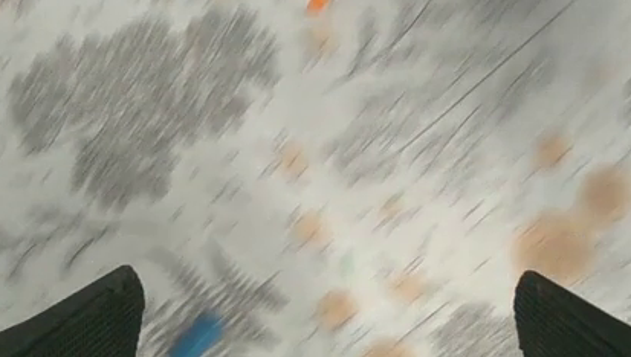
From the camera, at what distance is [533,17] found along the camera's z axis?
34.2 cm

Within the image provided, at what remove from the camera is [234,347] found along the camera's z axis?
1.056ft

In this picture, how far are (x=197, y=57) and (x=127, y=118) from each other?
4.5 cm

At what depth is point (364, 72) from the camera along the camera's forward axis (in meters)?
0.334

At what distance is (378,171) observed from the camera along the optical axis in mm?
332

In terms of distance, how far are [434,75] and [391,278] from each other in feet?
0.348

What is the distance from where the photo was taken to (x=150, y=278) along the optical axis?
321 millimetres

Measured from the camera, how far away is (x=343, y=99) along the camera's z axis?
1.090 feet

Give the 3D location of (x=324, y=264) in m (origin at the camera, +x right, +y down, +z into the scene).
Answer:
(0.005, 0.043, 0.327)

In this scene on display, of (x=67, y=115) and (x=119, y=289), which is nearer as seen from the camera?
(x=119, y=289)

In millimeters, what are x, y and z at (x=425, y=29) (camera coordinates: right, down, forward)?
(57, -76, 337)

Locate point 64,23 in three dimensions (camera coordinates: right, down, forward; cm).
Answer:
(-12.1, -7.5, 32.4)

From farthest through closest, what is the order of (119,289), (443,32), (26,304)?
(443,32) → (26,304) → (119,289)

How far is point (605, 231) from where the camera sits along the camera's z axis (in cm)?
33.9

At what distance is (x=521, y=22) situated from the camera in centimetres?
34.2

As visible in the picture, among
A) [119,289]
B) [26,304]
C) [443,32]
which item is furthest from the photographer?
[443,32]

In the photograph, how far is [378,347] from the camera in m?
0.327

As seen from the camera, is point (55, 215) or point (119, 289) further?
point (55, 215)

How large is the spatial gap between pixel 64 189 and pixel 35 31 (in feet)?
0.256

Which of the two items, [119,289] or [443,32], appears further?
[443,32]

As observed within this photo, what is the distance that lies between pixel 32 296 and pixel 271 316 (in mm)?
114

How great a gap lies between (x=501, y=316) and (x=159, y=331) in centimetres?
17.2

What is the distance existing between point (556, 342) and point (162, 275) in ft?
0.775
